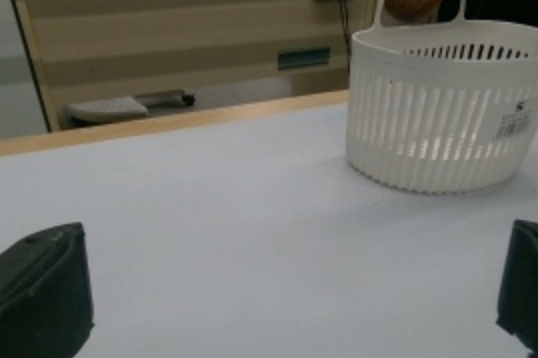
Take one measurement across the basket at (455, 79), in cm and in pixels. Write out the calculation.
True span ≈ 14.4 cm
Edges: (352, 48), (536, 127)
Span in the image = √((536 - 352)² + (127 - 48)²) = 200 px
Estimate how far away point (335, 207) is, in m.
0.32
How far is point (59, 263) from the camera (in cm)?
7.7
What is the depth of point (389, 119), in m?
0.31
